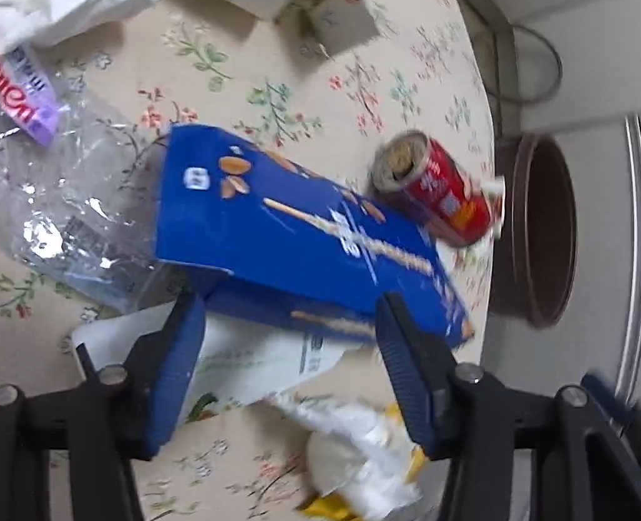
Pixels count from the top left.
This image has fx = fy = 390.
Operator: Would you say pixel (349,413) or pixel (151,58) is farther from the camera?
Robot: Pixel (349,413)
Operator: Would you say pixel (430,259) or pixel (193,204) is farther from the camera?
Robot: Pixel (430,259)
Operator: Would you say pixel (95,173) or pixel (561,361) is farther from the camera?
Robot: Pixel (561,361)
Operator: distance from camera to pixel (157,191) in inches? Spell it out.
Robot: Six inches
Operator: how far apart pixel (561,361) and pixel (151,58)
In inches, please. Spell it out.
Robot: Thirty-two inches
Operator: Compute the norm of the vector from pixel (157,191) to pixel (430,259). In inches, please. Spell it out.
Robot: Six inches
